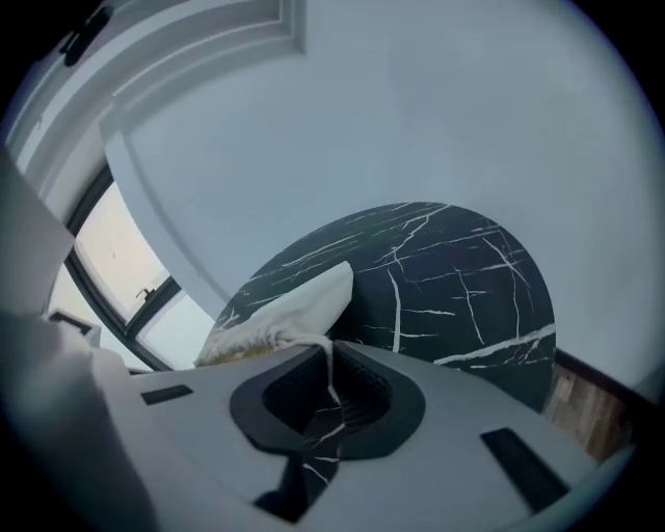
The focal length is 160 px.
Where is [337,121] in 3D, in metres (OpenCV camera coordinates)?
(0.023, -0.711, 0.603)

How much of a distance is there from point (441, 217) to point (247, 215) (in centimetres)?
67.8

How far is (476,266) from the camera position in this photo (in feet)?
0.592

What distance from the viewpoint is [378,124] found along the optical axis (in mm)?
492

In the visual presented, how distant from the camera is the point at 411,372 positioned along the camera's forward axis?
6.1 centimetres

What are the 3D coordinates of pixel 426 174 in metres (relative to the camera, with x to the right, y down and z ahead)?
(0.349, -0.341, 0.479)

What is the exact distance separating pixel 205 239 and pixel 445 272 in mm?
782

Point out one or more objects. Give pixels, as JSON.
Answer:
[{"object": "puckered bag", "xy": [291, 311]}]

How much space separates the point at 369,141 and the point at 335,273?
0.671m

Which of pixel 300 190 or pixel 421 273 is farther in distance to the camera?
pixel 300 190

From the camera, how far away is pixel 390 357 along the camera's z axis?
0.076 metres

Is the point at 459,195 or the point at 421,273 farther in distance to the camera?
the point at 459,195

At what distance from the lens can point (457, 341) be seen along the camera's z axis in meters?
0.129

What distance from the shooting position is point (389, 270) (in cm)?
26.9

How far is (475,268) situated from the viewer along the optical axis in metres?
0.179

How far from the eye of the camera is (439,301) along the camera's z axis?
0.176 meters

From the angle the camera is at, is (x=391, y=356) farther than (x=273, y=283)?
No

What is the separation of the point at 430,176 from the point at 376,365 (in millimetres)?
648
